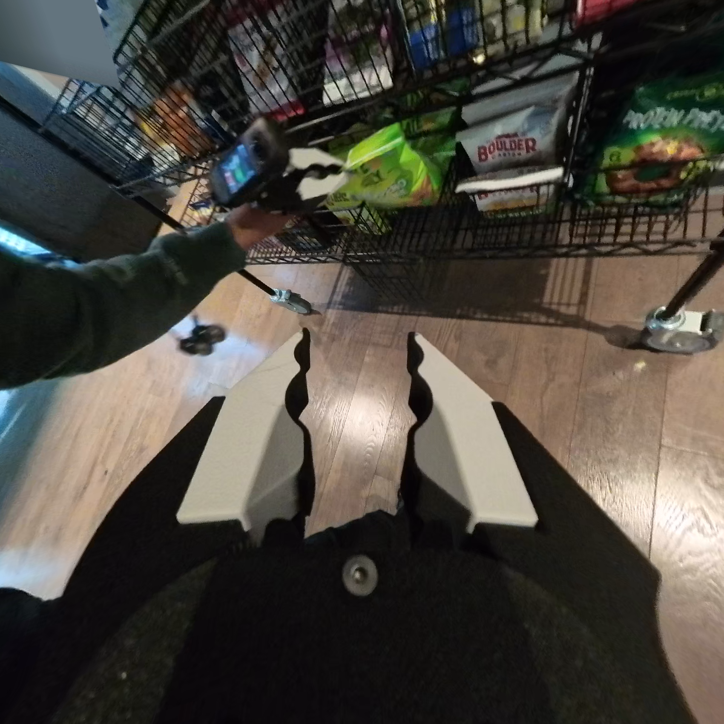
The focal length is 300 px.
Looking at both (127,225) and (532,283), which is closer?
(532,283)

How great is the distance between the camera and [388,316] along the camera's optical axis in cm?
115.8

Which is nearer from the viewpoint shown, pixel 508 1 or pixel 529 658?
pixel 529 658

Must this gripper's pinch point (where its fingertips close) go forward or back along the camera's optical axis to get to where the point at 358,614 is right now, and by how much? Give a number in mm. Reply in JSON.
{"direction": "back", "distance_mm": 108}

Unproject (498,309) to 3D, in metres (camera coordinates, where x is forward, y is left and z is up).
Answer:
(0.974, -0.437, 0.168)

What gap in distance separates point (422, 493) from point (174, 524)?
53mm

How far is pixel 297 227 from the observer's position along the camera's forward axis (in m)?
0.716

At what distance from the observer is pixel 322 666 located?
4.1 cm

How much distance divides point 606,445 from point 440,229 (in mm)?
661

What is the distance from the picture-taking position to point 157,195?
91.67 inches

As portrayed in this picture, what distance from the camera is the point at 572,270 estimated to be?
0.909m

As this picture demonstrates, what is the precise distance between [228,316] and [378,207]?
124.3cm

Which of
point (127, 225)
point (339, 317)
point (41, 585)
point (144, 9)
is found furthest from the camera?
point (127, 225)

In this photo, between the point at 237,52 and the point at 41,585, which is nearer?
the point at 237,52

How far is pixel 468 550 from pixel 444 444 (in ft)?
0.076

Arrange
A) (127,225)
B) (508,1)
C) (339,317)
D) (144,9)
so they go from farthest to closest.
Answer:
(127,225), (339,317), (144,9), (508,1)

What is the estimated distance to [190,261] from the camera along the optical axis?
0.411 m

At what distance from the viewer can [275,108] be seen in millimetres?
474

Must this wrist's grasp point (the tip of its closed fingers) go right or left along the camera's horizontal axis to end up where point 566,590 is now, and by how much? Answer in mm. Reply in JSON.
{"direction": "right", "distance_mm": 34}

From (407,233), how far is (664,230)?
1.428ft

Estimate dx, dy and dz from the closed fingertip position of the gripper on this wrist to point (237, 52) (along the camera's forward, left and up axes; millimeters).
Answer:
(302, 187, 449)

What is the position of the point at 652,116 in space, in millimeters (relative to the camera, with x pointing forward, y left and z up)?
(323, -310, 261)

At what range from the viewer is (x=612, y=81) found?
394 millimetres

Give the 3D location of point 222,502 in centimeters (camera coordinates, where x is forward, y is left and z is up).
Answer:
(6.4, 2.9, -3.0)

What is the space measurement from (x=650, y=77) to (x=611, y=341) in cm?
60.9

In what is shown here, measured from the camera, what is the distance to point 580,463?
759 mm

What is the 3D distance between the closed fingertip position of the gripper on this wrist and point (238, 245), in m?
0.366
